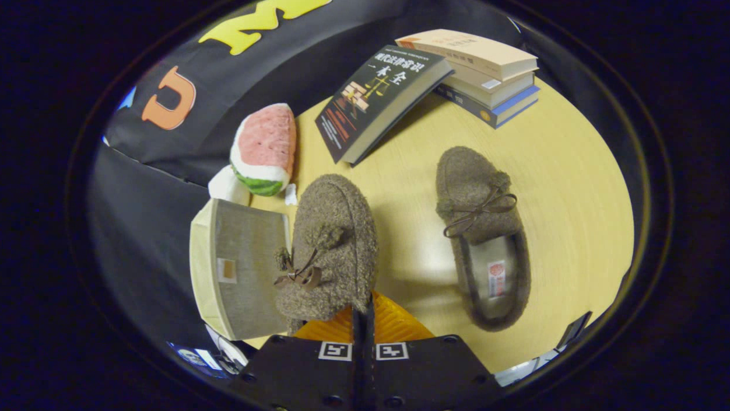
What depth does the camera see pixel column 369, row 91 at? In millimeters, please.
263 mm, roughly.
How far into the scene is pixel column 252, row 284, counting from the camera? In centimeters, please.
I'd say 23.5 cm.
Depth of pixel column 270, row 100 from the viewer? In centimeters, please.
Approximately 47.8 cm.
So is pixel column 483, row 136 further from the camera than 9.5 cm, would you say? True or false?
True.
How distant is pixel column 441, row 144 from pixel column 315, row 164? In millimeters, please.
The distance is about 260 mm.
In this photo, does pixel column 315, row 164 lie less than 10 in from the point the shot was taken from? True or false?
False.
